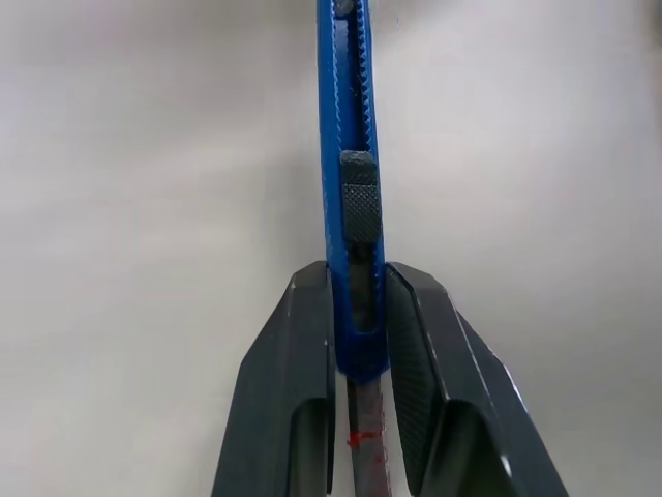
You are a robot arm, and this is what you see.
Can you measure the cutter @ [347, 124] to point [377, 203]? The real-world distance between the cutter @ [347, 124] and point [377, 203] is approximately 2.1 centimetres.
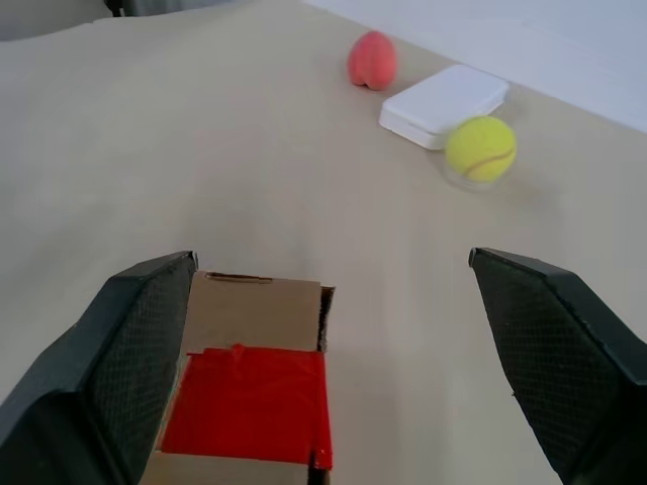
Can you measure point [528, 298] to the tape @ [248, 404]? The real-world distance between point [528, 298] and the tape @ [248, 404] is approximately 11.7 centimetres.
